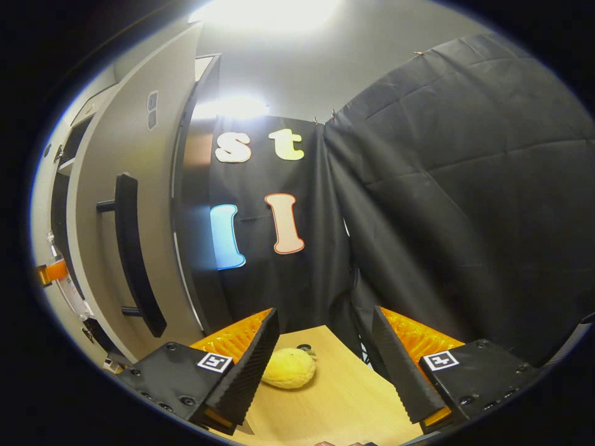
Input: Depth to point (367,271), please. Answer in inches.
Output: ~35.4 inches.
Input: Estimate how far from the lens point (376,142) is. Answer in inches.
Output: ~29.3 inches.
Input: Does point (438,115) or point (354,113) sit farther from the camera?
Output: Point (354,113).
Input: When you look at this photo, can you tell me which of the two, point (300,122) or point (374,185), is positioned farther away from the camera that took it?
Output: Point (300,122).
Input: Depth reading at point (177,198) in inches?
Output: ~11.8 inches.
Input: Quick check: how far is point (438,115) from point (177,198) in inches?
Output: ~30.1 inches.
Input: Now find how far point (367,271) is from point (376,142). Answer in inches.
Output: ~27.2 inches.
